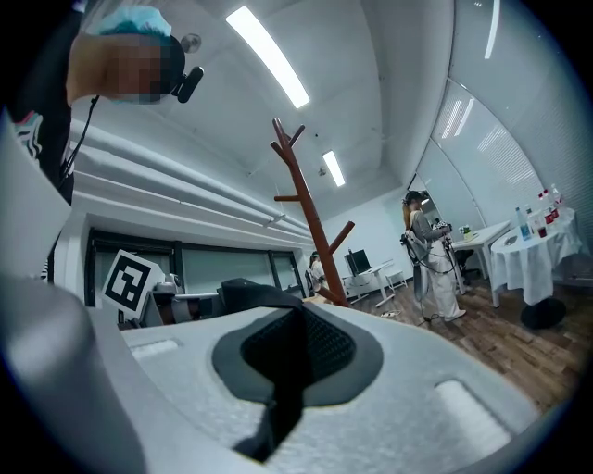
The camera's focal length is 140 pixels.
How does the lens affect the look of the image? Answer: The wide-angle lens bends straight lines and leaves the corners of the image dark.
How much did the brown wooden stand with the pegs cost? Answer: The photo can't show what the wooden stand cost.
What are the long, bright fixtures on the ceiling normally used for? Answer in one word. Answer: Lighting
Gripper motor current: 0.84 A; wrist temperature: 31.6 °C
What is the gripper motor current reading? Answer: The gripper motor current is 0.84 A.
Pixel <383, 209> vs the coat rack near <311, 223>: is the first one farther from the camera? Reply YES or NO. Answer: YES
